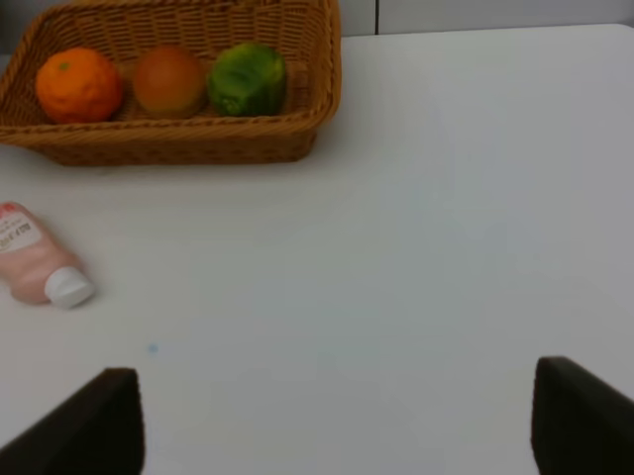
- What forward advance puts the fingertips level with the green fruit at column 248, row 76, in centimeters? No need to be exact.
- Around 41 cm forward.
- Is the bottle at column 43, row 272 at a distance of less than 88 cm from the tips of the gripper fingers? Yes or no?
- Yes.
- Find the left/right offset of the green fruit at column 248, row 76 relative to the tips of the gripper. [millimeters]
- My estimate is 58 mm to the left.
